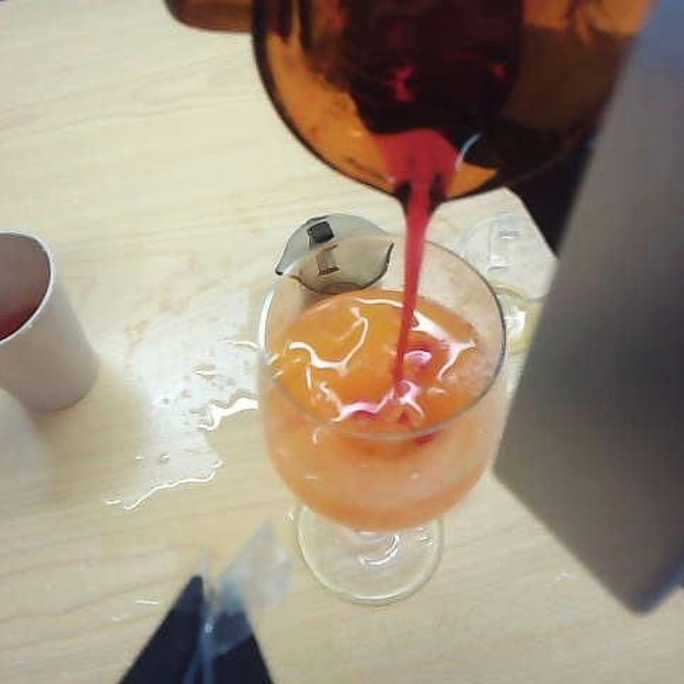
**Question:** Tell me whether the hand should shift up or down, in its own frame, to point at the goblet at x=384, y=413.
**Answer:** down

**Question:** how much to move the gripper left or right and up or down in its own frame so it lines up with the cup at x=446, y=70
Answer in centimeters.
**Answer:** right by 3.6, then up by 6.7

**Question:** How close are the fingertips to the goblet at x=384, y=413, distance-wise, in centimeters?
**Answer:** 10.6

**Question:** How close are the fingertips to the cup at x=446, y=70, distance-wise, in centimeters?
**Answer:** 9.0

